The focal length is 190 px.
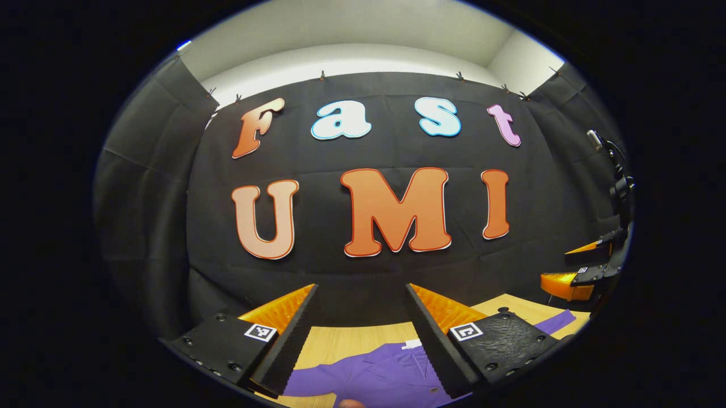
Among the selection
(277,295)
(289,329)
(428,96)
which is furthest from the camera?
(428,96)

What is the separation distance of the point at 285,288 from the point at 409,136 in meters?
0.82

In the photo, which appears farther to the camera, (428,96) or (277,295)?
(428,96)

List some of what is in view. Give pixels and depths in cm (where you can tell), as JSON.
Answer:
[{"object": "purple garment", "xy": [374, 374]}, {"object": "dark stand", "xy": [618, 181]}, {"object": "wooden table", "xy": [346, 340], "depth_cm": 52.5}]

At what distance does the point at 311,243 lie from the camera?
59.1 centimetres

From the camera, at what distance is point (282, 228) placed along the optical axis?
0.60 metres

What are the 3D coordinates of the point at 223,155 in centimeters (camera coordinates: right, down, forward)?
(-67.7, -29.0, 65.0)

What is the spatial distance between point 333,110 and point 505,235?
3.102 ft

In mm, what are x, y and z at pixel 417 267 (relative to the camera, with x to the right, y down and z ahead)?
(189, 236, 583)

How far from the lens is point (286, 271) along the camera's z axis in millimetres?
586

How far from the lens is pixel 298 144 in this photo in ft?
2.10

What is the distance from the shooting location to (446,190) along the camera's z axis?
60.0 cm

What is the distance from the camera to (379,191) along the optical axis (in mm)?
599

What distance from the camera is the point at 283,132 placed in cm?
65.3

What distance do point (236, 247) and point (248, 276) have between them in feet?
0.47

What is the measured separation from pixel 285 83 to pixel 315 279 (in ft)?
3.70

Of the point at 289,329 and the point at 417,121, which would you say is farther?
the point at 417,121

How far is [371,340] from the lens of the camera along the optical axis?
51.4 cm
